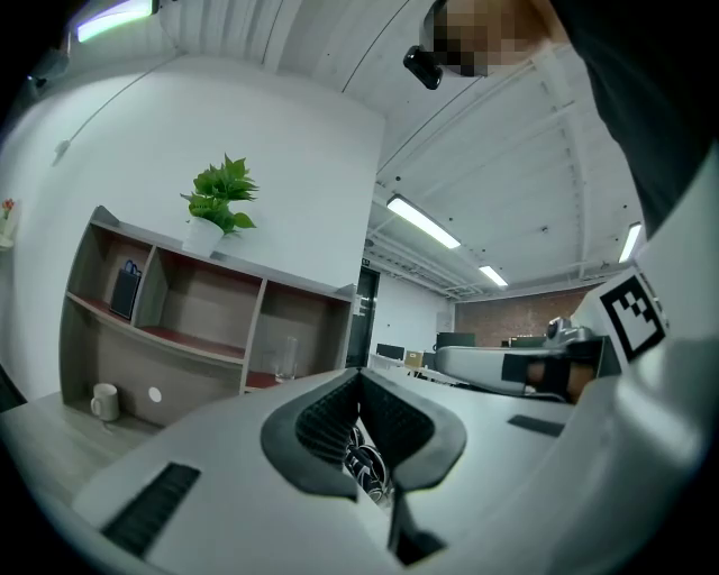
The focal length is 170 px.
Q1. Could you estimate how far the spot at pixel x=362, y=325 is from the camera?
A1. Roughly 3.766 meters.

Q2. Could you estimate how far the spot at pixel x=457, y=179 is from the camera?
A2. Roughly 1.564 meters.

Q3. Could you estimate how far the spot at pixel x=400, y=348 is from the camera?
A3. Roughly 2.900 meters.

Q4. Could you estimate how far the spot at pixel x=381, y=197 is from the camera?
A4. Roughly 1.882 meters.

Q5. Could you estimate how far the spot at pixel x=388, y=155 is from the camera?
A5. Roughly 1.499 meters.

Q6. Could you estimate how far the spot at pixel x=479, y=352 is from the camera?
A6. Roughly 0.086 meters.

